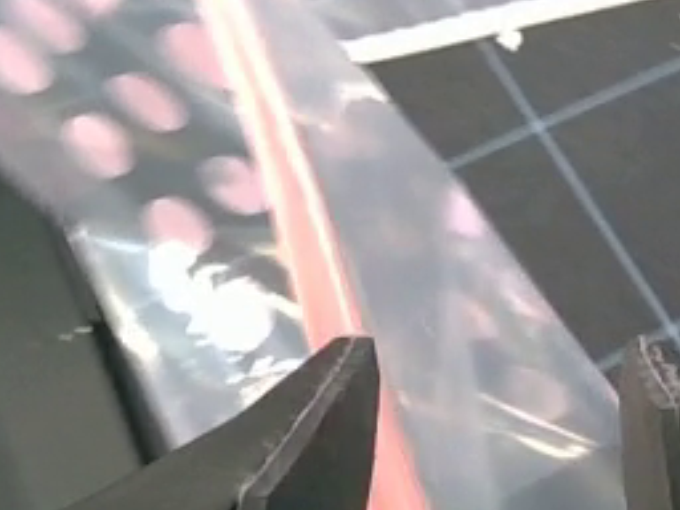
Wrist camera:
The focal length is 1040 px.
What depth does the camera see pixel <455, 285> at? Its depth is about 0.396 meters.
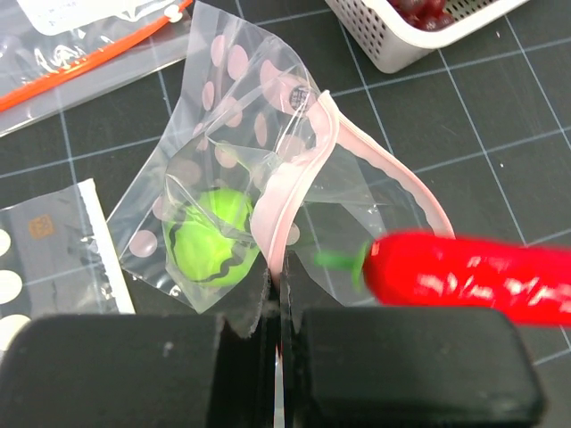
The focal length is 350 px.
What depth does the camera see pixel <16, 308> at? Its depth is about 0.304 meters.
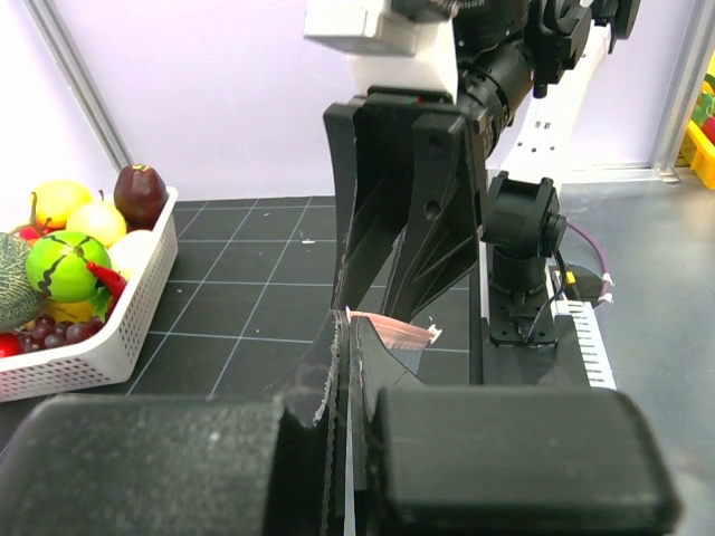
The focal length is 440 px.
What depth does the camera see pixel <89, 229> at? Its depth is about 0.575 meters.
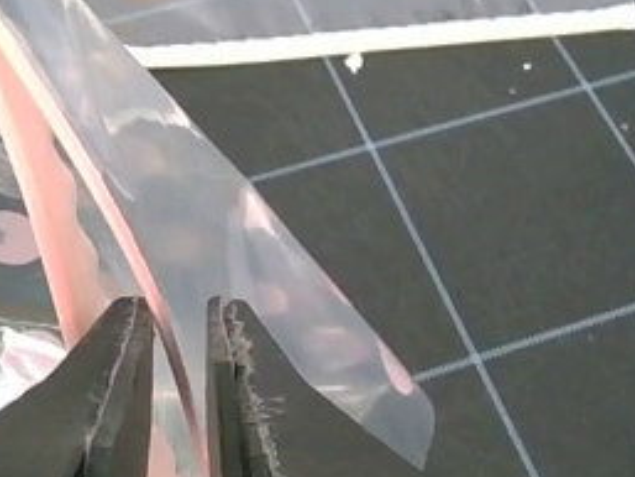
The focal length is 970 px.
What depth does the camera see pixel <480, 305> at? Its depth is about 0.398 meters.
